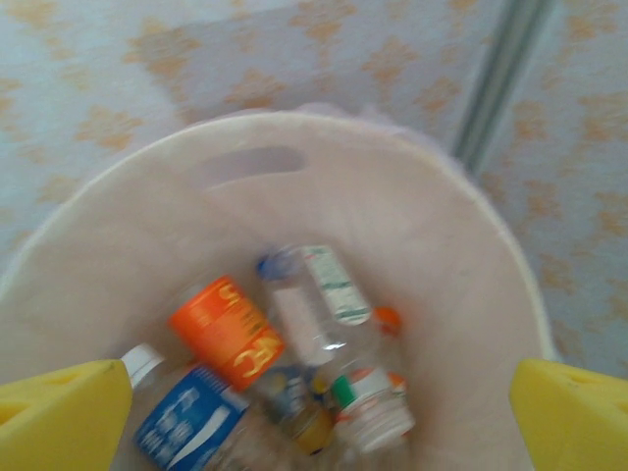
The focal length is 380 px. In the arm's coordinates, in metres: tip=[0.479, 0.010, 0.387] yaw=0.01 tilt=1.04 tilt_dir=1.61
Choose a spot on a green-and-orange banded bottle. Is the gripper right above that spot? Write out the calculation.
Green-and-orange banded bottle: pixel (371, 402)
Where the gripper would land: (336, 451)
Gap right in the picture ≈ 0.025 m
Gap up in the picture ≈ 0.025 m
Picture right, in the arm's axes = (cos(yaw), sin(yaw)) = (cos(0.01), sin(0.01)) = (1.000, 0.010)
Picture up, in the arm's axes = (-sin(yaw), cos(yaw)) = (-0.010, 1.000)
Move = gap right · picture right + gap up · picture up = 0.025 · (1.000, 0.010) + 0.025 · (-0.010, 1.000) = (0.025, 0.025) m
New position = tip + move = (0.479, 0.010) + (0.025, 0.025) = (0.504, 0.035) m
Length of the move = √(0.025² + 0.025²) = 0.035 m
Lined up (within 0.02 m)? 0.035 ≥ 0.02, so no
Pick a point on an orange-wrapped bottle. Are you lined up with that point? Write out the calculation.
Orange-wrapped bottle: pixel (226, 334)
Where the gripper would land: (336, 451)
Gap right in the picture ≈ -0.077 m
Gap up in the picture ≈ 0.072 m
Picture right, in the arm's axes = (cos(yaw), sin(yaw)) = (cos(0.01), sin(0.01)) = (1.000, 0.010)
Picture up, in the arm's axes = (-sin(yaw), cos(yaw)) = (-0.010, 1.000)
Move = gap right · picture right + gap up · picture up = -0.077 · (1.000, 0.010) + 0.072 · (-0.010, 1.000) = (-0.078, 0.071) m
New position = tip + move = (0.479, 0.010) + (-0.078, 0.071) = (0.401, 0.081) m
Length of the move = √((-0.078)² + 0.071²) = 0.105 m
Lined up (within 0.02 m)? 0.105 ≥ 0.02, so no
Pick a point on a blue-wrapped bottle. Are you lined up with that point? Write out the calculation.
Blue-wrapped bottle: pixel (191, 422)
Where the gripper would land: (336, 451)
Gap right in the picture ≈ -0.088 m
Gap up in the picture ≈ 0.011 m
Picture right, in the arm's axes = (cos(yaw), sin(yaw)) = (cos(0.01), sin(0.01)) = (1.000, 0.010)
Picture up, in the arm's axes = (-sin(yaw), cos(yaw)) = (-0.010, 1.000)
Move = gap right · picture right + gap up · picture up = -0.088 · (1.000, 0.010) + 0.011 · (-0.010, 1.000) = (-0.088, 0.010) m
New position = tip + move = (0.479, 0.010) + (-0.088, 0.010) = (0.391, 0.020) m
Length of the move = √((-0.088)² + 0.010²) = 0.089 m
Lined up (within 0.02 m)? 0.089 ≥ 0.02, so no
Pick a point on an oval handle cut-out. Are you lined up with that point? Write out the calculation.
Oval handle cut-out: pixel (245, 165)
Where the gripper would land: (336, 451)
Gap right in the picture ≈ -0.058 m
Gap up in the picture ≈ 0.173 m
Picture right, in the arm's axes = (cos(yaw), sin(yaw)) = (cos(0.01), sin(0.01)) = (1.000, 0.010)
Picture up, in the arm's axes = (-sin(yaw), cos(yaw)) = (-0.010, 1.000)
Move = gap right · picture right + gap up · picture up = -0.058 · (1.000, 0.010) + 0.173 · (-0.010, 1.000) = (-0.060, 0.172) m
New position = tip + move = (0.479, 0.010) + (-0.060, 0.172) = (0.419, 0.182) m
Length of the move = √((-0.060)² + 0.172²) = 0.182 m
Lined up (within 0.02 m)? 0.182 ≥ 0.02, so no
